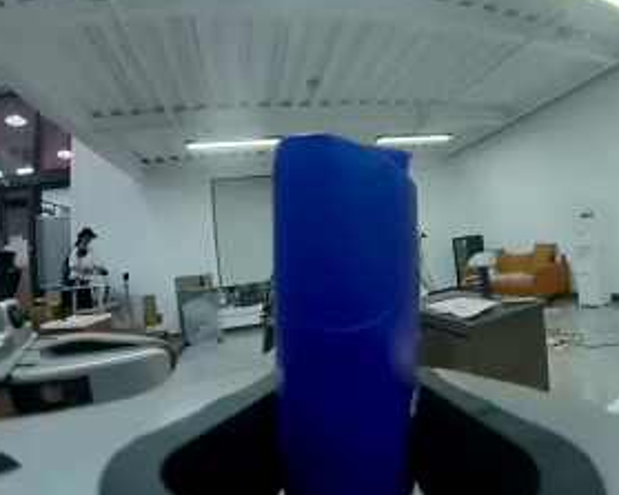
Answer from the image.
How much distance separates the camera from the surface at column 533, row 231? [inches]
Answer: The distance between the lens and the surface at column 533, row 231 is 160.5 inches.
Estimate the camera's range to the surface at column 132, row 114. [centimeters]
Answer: Seen from the camera, the surface at column 132, row 114 lies at a depth of 342.6 centimeters.
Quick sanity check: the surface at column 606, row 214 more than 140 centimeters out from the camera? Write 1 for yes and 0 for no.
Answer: 1
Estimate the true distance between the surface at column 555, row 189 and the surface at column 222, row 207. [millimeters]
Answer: The segment joining the surface at column 555, row 189 and the surface at column 222, row 207 has a length of 4983 millimeters.
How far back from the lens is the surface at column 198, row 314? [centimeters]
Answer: The surface at column 198, row 314 appears at a camera distance of 490.1 centimeters.
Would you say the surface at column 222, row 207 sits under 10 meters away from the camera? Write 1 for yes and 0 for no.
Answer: 1
